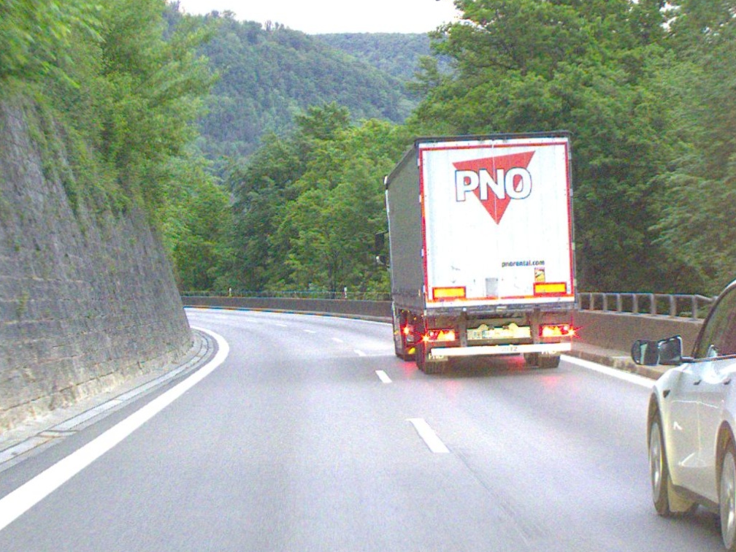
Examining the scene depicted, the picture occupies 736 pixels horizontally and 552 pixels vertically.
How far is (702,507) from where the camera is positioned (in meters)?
15.1

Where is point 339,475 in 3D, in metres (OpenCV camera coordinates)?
(-0.24, 1.66, 20.93)

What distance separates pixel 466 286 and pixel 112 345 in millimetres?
5840

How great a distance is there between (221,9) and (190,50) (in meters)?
1.50

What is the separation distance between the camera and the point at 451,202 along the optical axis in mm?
40518

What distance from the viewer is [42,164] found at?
38582 mm

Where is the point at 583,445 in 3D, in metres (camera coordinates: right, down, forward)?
(2.07, 1.63, 24.05)

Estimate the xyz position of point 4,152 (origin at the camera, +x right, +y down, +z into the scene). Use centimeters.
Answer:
(-476, -160, 3279)

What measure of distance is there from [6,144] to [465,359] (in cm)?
1147

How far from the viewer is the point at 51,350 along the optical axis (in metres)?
32.3

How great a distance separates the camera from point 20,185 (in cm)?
3307

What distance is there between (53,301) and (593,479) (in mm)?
14990

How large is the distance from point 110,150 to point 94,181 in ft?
16.3

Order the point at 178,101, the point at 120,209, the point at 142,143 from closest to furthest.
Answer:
the point at 120,209 → the point at 142,143 → the point at 178,101

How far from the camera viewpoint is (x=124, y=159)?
54.5m

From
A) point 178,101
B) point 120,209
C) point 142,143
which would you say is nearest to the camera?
point 120,209

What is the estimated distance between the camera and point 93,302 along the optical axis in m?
39.7

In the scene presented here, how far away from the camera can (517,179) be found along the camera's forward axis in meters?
40.7

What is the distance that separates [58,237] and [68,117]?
662 cm

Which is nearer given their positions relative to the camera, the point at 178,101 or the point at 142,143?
the point at 142,143

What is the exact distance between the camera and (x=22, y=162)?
3552cm
